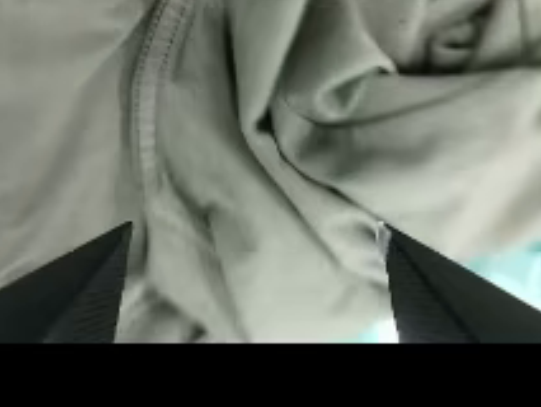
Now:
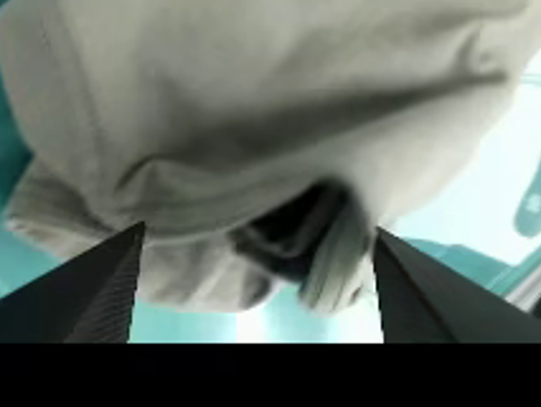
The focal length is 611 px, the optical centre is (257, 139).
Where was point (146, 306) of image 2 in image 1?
[260, 294]
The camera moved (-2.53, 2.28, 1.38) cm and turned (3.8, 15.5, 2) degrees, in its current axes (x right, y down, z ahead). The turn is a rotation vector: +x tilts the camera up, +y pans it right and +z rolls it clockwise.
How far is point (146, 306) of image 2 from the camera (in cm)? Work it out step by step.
In image 1: (260, 294)
Lens distortion: small
Corrected for the turn = (260, 294) rotated by (-3.8, -15.5, -2) degrees = (96, 347)
Parallax in x = 96 - 146 = -50 px
Pixels from centre = 96 - 257 = -161 px
Depth = (focal length * move right - pixels from centre * move ahead) / parallax = (611 * (-2.53) - (-161) * 1.38) / (-50) = (-1545.83 - (-222.18)) / (-50) = -1323.65 / (-50) = 26.5 cm
